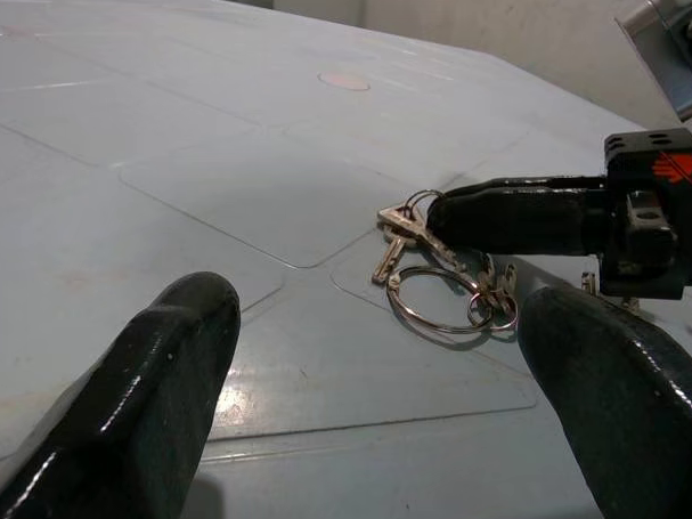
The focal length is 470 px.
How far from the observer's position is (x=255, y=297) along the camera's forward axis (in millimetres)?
154

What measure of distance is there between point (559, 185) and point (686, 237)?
0.152ft

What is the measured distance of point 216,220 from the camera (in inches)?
7.35

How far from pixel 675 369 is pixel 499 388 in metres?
0.084

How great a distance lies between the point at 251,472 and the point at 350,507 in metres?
0.024

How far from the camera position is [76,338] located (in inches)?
4.90

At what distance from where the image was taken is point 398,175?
0.265 m

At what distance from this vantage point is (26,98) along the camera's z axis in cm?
24.3

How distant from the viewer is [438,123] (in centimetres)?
37.3

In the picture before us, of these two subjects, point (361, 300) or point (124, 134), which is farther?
point (124, 134)

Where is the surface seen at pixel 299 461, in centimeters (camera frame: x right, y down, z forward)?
(-1.1, 4.9, 11.1)

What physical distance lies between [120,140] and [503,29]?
0.906m

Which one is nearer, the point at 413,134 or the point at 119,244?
the point at 119,244

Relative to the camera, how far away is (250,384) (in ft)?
0.411

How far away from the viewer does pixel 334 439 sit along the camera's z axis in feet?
0.385

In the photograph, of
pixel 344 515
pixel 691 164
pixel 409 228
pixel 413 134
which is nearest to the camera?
pixel 344 515

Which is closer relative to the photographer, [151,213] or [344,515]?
[344,515]

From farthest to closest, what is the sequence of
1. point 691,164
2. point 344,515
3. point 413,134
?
1. point 413,134
2. point 691,164
3. point 344,515

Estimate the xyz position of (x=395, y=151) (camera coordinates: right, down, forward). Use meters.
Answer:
(0.032, -0.070, 0.297)

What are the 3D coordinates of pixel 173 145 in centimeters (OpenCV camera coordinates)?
(-8.8, -5.8, 23.4)

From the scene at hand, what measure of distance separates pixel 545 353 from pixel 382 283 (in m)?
0.088

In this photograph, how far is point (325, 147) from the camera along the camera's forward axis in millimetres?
277

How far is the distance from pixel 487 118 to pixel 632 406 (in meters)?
0.400
